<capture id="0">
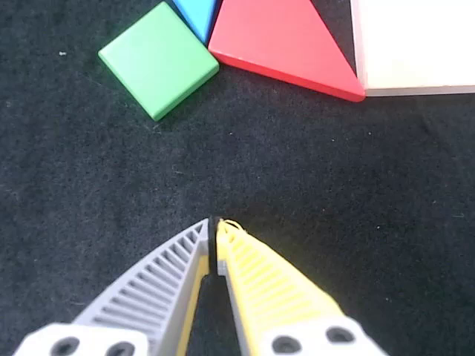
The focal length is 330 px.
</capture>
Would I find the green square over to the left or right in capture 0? left
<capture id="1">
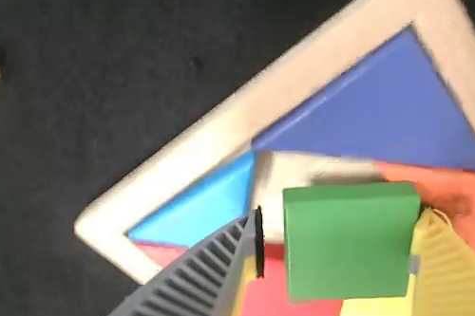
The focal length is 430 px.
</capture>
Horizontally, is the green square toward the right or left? right
